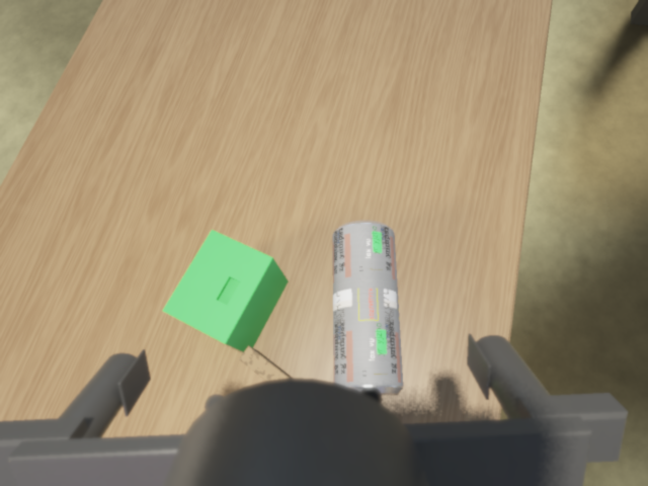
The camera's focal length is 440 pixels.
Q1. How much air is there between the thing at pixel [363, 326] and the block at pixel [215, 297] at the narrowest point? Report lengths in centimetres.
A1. 4.2 centimetres

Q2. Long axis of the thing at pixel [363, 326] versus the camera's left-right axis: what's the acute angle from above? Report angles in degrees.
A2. 90°

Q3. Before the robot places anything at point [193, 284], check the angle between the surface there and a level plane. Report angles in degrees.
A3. 0°

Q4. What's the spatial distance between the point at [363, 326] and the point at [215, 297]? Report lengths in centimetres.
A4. 11.3 centimetres

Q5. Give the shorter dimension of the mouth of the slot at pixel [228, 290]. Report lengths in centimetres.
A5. 1.0 centimetres

